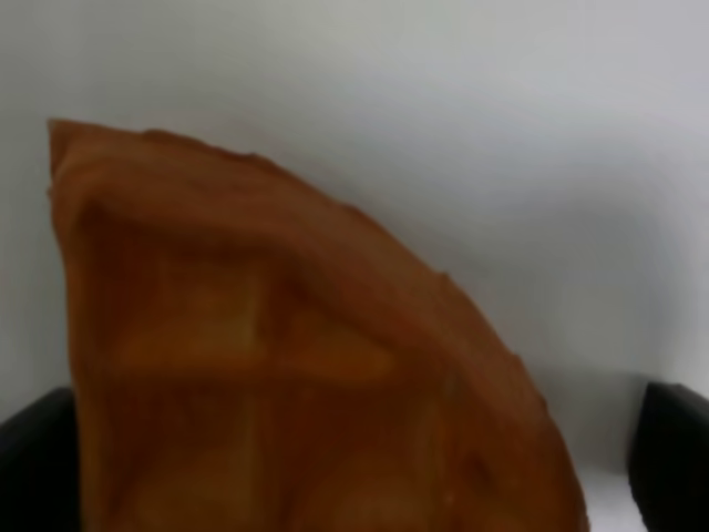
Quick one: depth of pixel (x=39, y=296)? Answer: ~11.7 cm
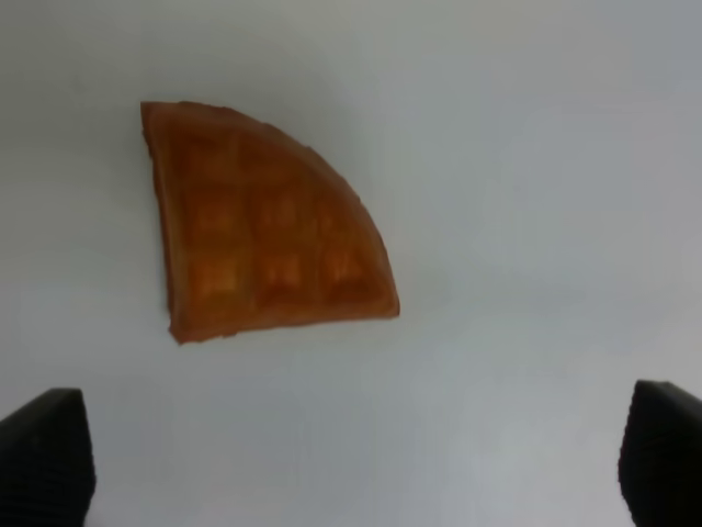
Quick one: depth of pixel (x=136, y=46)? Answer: ~25.4 cm
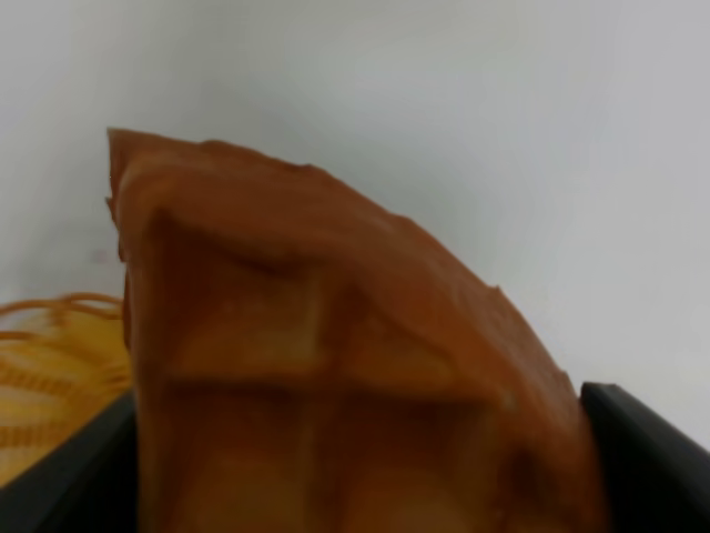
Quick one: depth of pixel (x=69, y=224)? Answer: ~26.0 cm
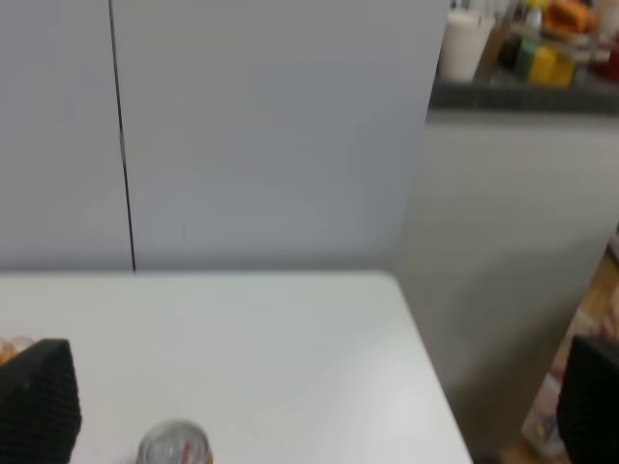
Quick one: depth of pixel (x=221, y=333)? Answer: ~76.8 cm
